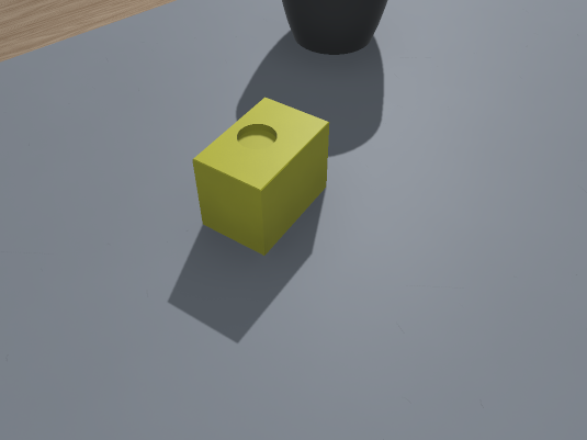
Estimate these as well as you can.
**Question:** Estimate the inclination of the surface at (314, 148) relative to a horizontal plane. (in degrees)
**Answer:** 90 deg

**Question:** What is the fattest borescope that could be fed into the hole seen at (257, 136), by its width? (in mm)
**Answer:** 22 mm

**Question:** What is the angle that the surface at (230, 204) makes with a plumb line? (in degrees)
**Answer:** 0 deg

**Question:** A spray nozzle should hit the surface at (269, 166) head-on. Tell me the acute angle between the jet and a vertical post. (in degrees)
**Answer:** 0 deg

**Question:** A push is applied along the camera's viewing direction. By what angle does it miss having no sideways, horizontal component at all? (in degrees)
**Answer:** 43 deg

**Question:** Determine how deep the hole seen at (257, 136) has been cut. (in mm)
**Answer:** 4 mm

